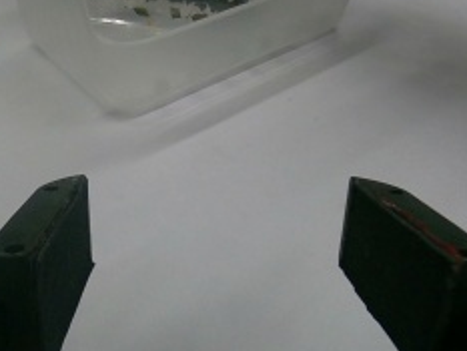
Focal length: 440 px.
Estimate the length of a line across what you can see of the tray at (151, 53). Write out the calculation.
Actual size ~ 22.6 cm
Edge pixels: (27, 29), (333, 29)
Size in pixels = 333 - 27 = 306 px
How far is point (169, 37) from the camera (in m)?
0.231
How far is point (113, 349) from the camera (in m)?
0.163
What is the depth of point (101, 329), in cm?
16.8
